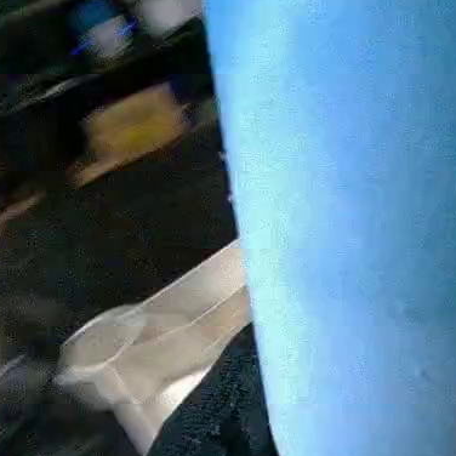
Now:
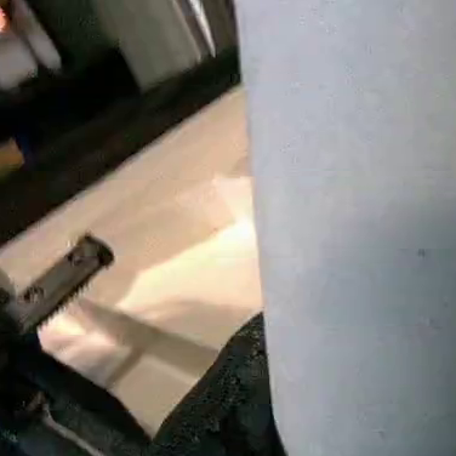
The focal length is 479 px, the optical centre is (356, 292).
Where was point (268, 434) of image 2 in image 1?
on the gripper
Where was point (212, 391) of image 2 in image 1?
on the gripper
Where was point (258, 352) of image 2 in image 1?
on the gripper
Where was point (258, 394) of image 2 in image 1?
on the gripper
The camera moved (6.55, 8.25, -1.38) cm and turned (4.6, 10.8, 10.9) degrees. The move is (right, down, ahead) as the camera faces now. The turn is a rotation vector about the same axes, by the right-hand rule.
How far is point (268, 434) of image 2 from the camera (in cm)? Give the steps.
Match in image 1: it moves with the camera, so can't triangulate
Depth: about 7.2 cm
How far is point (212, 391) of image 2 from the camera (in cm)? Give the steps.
Match in image 1: it moves with the camera, so can't triangulate
Depth: about 7.2 cm
